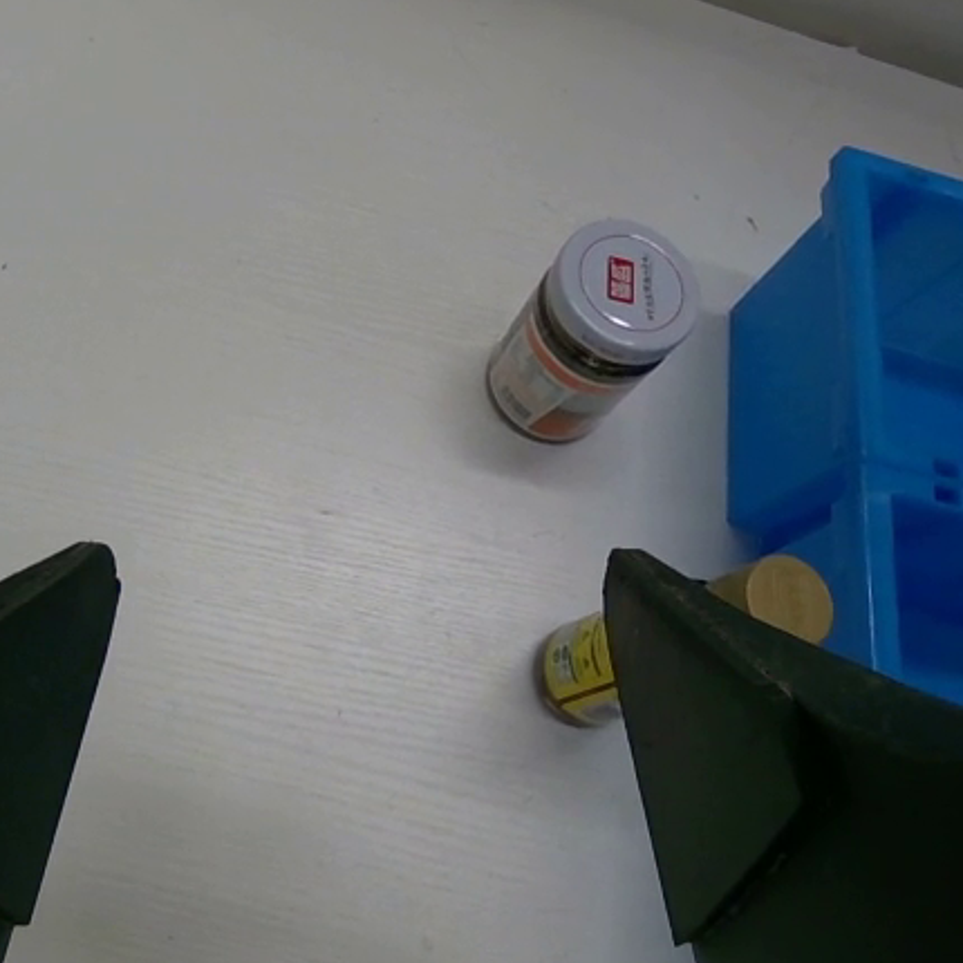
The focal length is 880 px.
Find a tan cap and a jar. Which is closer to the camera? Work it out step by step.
Tan cap: at (778, 592), depth ~ 24.8 cm
Jar: at (614, 303), depth ~ 34.5 cm
Comparison: 24.8 < 34.5
Answer: tan cap
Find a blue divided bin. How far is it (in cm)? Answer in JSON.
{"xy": [928, 348], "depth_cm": 47.9}
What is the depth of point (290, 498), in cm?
39.0
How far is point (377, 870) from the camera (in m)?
0.343
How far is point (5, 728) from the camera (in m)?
0.110
